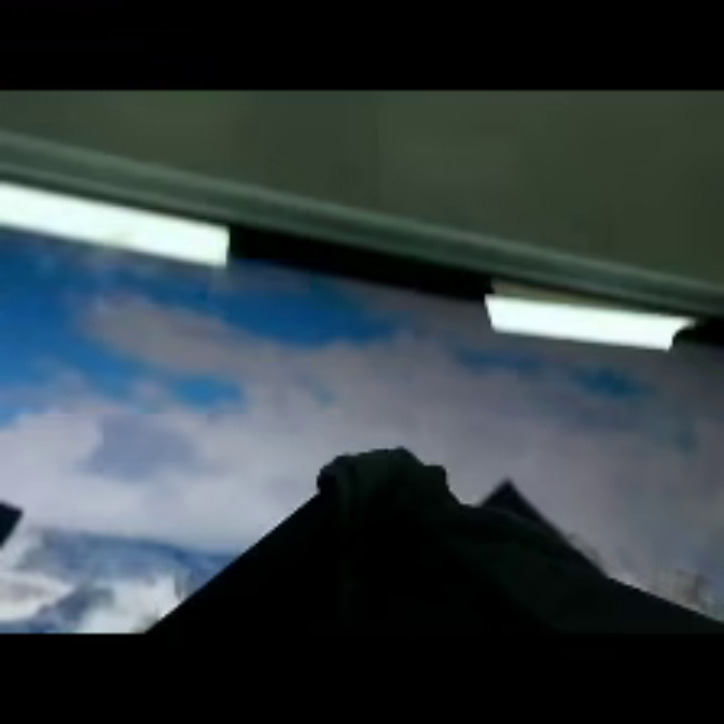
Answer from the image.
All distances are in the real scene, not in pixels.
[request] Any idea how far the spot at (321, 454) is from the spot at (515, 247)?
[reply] 0.427 m
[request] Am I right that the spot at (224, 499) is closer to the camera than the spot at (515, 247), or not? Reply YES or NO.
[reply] YES
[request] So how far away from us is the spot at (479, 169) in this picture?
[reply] 1.011 m
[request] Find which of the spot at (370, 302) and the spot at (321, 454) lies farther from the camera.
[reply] The spot at (370, 302)
